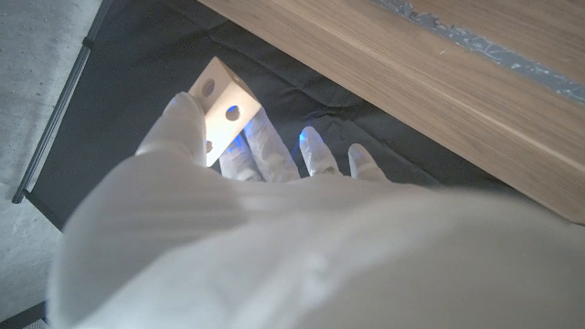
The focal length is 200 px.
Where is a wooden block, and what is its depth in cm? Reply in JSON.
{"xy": [224, 109], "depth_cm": 11.6}
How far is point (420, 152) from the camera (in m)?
0.449
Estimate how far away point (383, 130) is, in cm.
45.8
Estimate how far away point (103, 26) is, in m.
0.635
